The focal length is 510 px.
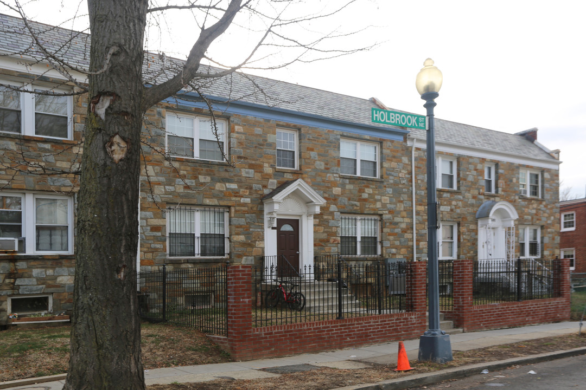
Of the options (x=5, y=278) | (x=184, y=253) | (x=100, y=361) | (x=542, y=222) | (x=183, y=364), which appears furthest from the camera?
(x=542, y=222)

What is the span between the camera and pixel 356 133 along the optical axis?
18.7m

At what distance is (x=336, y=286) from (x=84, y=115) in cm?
849

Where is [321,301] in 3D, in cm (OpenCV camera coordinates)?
(80, 298, 1437)

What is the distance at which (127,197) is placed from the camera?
5.97 meters

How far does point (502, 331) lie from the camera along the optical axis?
13.6 meters

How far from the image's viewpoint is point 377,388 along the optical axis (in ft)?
25.7

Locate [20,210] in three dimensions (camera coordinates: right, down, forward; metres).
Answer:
(-6.76, 0.38, 12.77)

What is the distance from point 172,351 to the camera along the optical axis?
9570 millimetres

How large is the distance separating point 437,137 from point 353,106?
13.1 feet

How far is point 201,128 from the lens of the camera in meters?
15.6

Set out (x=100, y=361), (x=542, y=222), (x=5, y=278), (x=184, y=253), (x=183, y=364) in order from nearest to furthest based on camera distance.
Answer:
1. (x=100, y=361)
2. (x=183, y=364)
3. (x=5, y=278)
4. (x=184, y=253)
5. (x=542, y=222)

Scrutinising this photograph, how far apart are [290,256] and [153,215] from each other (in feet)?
15.5

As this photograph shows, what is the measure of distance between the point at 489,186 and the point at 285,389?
18.1m

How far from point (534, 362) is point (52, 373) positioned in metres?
8.70

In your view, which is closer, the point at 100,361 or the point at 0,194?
the point at 100,361

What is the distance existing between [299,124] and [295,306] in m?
7.03

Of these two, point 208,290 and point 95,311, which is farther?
point 208,290

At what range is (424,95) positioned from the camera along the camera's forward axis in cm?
977

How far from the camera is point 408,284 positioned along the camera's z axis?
12531 millimetres

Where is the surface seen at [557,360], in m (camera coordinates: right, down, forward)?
(5.28, 3.31, 10.26)

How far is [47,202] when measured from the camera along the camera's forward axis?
43.3 ft

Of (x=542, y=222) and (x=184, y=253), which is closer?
(x=184, y=253)
